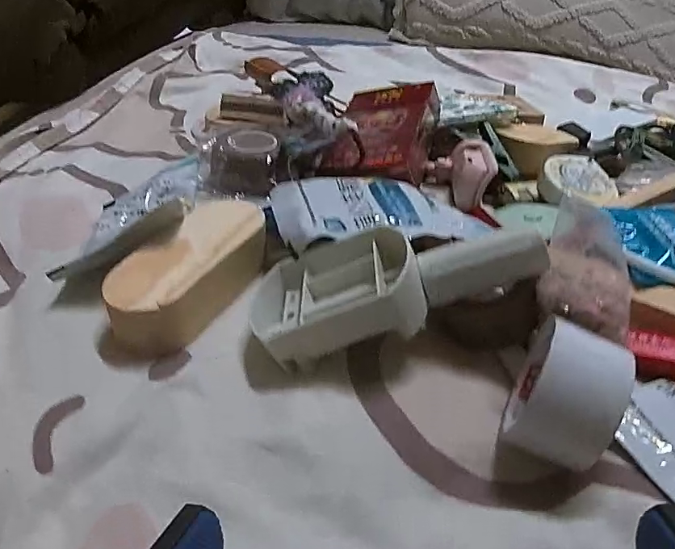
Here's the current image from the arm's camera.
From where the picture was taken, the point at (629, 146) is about 0.339 meters away.
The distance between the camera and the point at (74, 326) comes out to 0.189 meters.
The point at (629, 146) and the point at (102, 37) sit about 0.609 meters from each other.
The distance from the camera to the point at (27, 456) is 0.137 meters.
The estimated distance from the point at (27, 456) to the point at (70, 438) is 0.018 meters.
